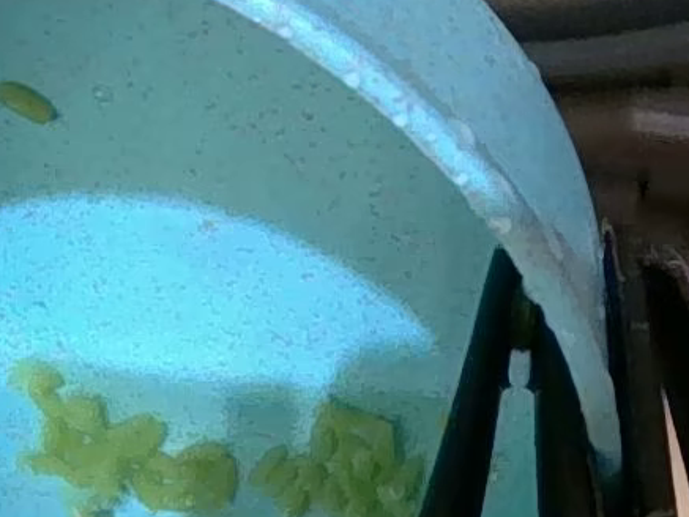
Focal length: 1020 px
1. What distance is point x=115, y=191 from the camera at?
17.7 centimeters
2. Point x=226, y=100 further away than point x=51, y=437? Reply YES or NO.
NO
3. Please determine how far apart point x=51, y=437 and point x=178, y=177 are.
5.4 centimeters
4. What is the true 3D distance from point x=208, y=454 to point x=364, y=456?
2.9 centimeters
5. What distance is point x=148, y=128 from the camera at?
16.8 centimeters
6. If you measured straight from point x=148, y=128 to point x=226, y=100 with a ruler, what would you get?
1.5 centimeters
7. Depth to point x=178, y=177, please.
17.3 centimeters
